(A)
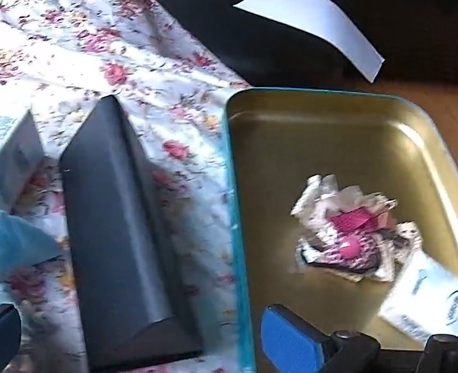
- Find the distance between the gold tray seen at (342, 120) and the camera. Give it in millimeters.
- 401mm or so.
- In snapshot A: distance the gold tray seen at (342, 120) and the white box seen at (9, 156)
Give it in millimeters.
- I'd say 287mm.
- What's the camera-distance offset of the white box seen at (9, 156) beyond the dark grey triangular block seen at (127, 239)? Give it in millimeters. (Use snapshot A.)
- The white box seen at (9, 156) sits 50mm further back.
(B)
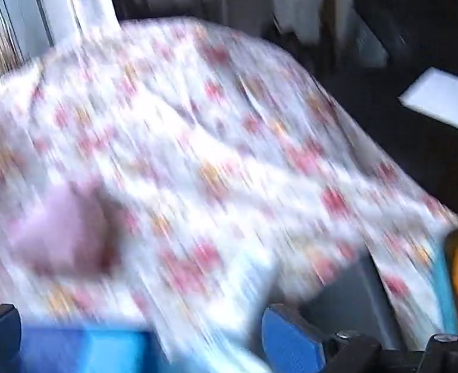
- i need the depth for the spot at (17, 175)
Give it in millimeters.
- Looks like 455mm.
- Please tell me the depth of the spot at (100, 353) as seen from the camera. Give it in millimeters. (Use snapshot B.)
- Its depth is about 242mm.
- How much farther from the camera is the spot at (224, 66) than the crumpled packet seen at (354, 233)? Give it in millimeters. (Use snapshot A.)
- The gap is 261mm.
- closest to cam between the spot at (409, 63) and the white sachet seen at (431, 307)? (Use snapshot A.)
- Should be the white sachet seen at (431, 307).
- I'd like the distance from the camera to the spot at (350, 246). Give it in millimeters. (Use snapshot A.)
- About 285mm from the camera.
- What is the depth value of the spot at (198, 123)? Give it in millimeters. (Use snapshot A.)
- Maybe 377mm.
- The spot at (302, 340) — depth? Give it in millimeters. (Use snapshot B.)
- The depth is 102mm.
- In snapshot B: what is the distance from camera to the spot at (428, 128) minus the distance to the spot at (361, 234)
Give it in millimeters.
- 277mm more distance.
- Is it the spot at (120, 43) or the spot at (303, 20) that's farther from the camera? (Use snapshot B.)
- The spot at (303, 20) sits farther back.
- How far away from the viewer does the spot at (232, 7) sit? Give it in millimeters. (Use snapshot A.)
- About 702mm.
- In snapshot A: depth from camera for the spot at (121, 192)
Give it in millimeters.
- About 227mm.
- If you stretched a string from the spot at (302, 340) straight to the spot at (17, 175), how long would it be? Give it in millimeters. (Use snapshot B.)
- Roughly 437mm.
